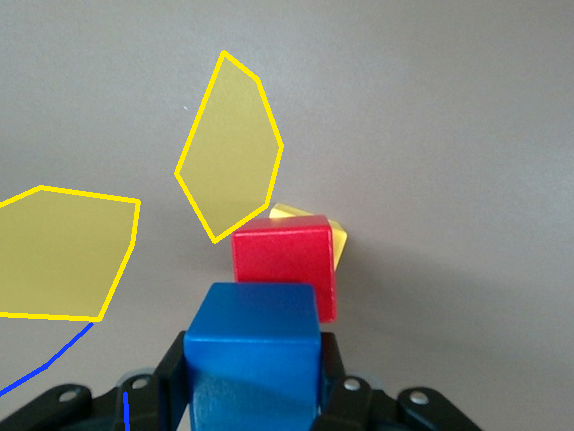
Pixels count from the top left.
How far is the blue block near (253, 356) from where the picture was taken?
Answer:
13 centimeters
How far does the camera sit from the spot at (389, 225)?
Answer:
27 centimeters
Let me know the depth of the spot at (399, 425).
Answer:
10 centimeters
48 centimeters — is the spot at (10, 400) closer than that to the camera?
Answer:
yes
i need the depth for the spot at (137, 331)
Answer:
29 centimeters
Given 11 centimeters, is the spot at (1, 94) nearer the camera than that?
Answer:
no
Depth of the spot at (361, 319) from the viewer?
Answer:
28 centimeters
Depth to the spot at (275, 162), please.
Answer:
27 centimeters
